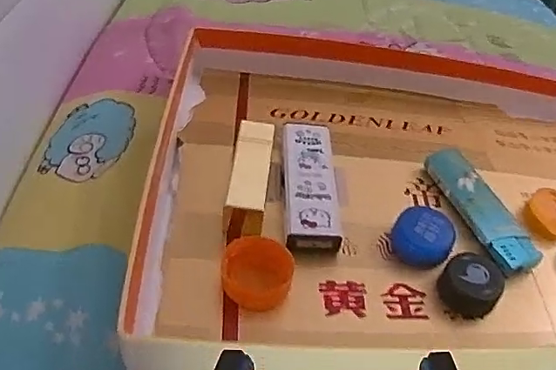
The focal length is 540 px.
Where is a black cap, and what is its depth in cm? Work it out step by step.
Pixel: (469, 284)
Edge pixels: (444, 269), (497, 301)
Size in the image = sqrt((497 - 444)^2 + (301 - 269)^2) = 62 px
Actual size ≈ 2.8 cm
Distance = focal length * actual size / size in the image = 540 * 2.8 / 62 = 24.4 cm
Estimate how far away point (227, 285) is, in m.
0.213
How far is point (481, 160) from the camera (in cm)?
31.9
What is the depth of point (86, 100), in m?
0.298
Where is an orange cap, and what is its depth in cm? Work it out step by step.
Pixel: (255, 264)
Edge pixels: (220, 273), (293, 273)
Size in the image = 293 - 220 = 73 px
Actual size ≈ 3.0 cm
Distance = focal length * actual size / size in the image = 540 * 3.0 / 73 = 22.2 cm
